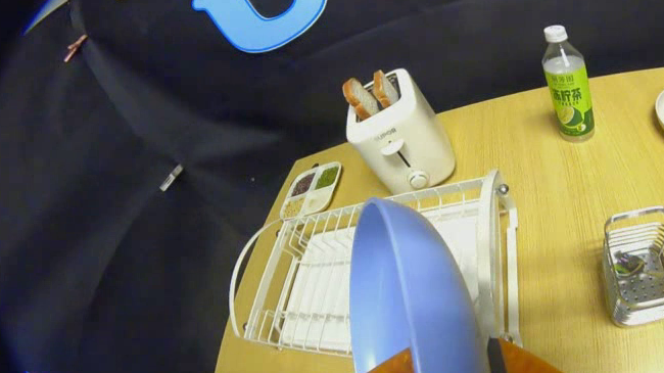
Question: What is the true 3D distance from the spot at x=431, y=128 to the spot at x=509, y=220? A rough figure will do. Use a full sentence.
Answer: In the real scene, the spot at x=431, y=128 and the spot at x=509, y=220 are separated by 8 inches, point to point.

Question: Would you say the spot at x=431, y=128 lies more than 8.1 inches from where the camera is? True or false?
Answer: true

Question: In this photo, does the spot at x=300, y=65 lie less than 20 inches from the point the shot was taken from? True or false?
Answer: false

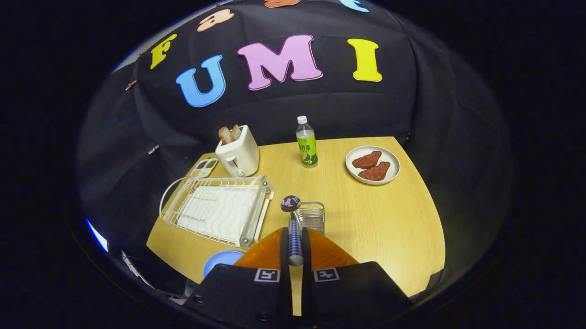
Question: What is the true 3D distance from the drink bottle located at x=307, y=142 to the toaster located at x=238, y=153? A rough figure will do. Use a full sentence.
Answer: In the real scene, the drink bottle located at x=307, y=142 and the toaster located at x=238, y=153 are separated by 9 inches, point to point.

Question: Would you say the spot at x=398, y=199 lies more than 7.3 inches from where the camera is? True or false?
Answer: true

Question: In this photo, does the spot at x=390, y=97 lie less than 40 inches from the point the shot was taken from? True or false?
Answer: true

